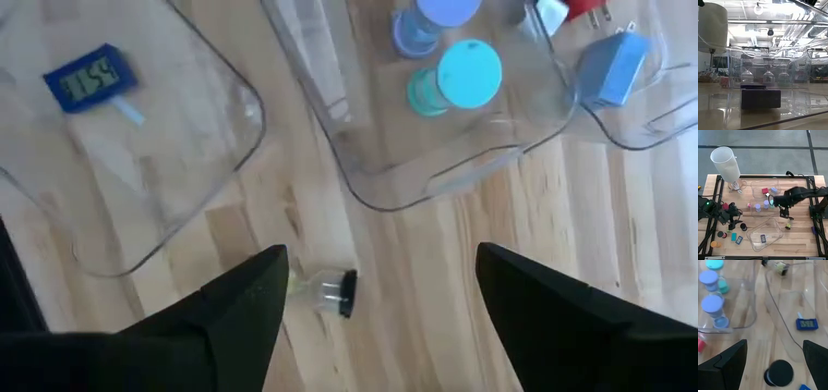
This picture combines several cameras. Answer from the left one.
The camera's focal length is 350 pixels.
the spot at (652, 164) camera depth (m): 0.353
the black cap at pixel (349, 294) camera range (m): 0.344
foreground pick, the flat blue rectangle at pixel (91, 78) vs the spot at (676, 186): flat blue rectangle at pixel (91, 78)
depth diff the spot at (393, 107) - the spot at (543, 312) (m): 0.253
straight-line distance the black cap at pixel (349, 294) to the flat blue rectangle at pixel (91, 78) (m): 0.294
true distance the spot at (393, 107) to the spot at (676, 186) (m): 0.304
